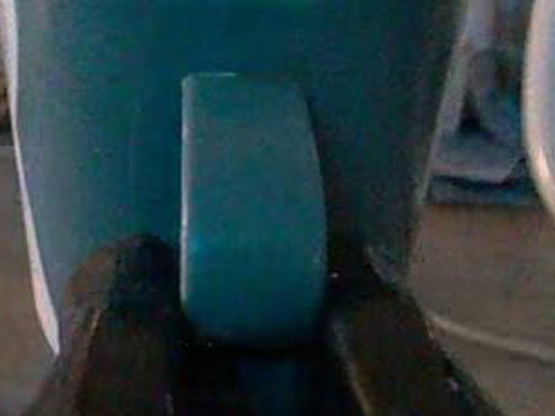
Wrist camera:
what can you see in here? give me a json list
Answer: ["teal mug-like object with a handle", "dark gripper fingers", "brownish surface", "blurry blue-grey thing", "pale curved edge"]
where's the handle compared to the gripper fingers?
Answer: the handle is between the two dark gripper fingers.
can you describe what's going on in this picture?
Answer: a teal, mug-like object with a chunky handle fills most of the view, with dark gripper fingers on either side of the handle. behind it is a brownish surface, with a blurry blue-grey thing and a pale curved edge off to the right. the picture is quite soft and grainy.
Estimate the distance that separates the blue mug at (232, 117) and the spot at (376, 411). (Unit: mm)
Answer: As the crow flies, the blue mug at (232, 117) to the spot at (376, 411) is 38 mm.
